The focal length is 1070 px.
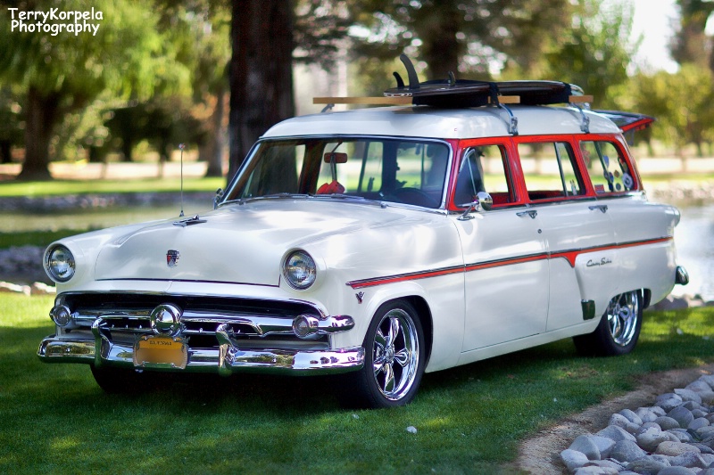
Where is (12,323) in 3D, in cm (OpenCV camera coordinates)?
(-316, 79, 983)

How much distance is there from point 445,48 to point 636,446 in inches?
707

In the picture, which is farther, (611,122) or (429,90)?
(611,122)

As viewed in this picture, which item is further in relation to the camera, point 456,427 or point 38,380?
point 38,380

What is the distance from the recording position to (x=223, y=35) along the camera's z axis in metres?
38.5

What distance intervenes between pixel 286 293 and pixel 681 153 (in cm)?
4962

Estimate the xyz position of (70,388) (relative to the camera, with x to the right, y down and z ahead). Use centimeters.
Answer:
(-192, 101, 718)

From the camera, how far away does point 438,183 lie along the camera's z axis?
689 centimetres

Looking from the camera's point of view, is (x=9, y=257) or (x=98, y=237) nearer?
(x=98, y=237)

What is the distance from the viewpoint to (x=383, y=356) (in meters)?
6.21

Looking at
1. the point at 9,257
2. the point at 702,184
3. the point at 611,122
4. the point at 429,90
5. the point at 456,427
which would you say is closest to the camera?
the point at 456,427

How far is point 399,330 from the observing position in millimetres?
6309

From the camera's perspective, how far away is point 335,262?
5.73 m

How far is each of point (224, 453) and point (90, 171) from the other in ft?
163

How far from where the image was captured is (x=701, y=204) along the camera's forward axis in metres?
30.7

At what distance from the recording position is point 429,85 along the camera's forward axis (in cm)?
815

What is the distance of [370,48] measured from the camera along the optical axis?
83.2 ft

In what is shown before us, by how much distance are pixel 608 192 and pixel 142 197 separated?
25841 millimetres

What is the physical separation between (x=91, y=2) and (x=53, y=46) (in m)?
5.43

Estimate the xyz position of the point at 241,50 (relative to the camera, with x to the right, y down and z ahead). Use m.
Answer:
(-1.36, -2.21, 12.60)

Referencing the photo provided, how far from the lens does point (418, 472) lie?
507cm

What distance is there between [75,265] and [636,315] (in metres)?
4.59

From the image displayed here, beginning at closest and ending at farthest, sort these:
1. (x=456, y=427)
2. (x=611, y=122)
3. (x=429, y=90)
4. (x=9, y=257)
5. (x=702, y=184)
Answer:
(x=456, y=427)
(x=429, y=90)
(x=611, y=122)
(x=9, y=257)
(x=702, y=184)
